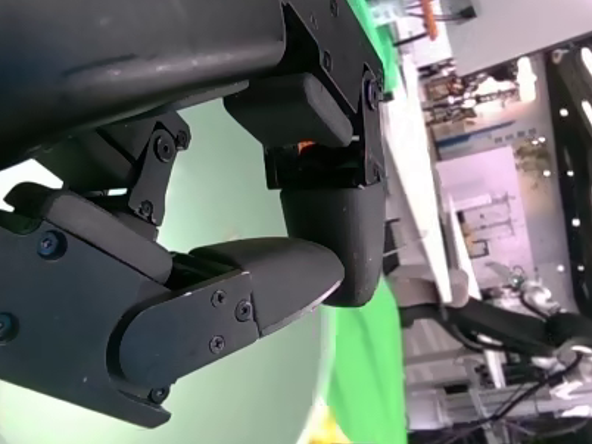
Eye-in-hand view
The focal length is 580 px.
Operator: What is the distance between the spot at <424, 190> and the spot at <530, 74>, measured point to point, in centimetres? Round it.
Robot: 447 cm
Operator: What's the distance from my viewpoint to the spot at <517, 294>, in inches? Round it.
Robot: 95 in
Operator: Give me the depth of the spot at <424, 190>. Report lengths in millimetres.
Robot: 1451 mm
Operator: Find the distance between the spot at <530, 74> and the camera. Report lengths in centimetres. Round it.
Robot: 531 cm
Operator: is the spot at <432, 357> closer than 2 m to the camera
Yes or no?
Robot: no
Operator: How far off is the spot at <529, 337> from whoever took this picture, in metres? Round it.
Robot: 2.02 m
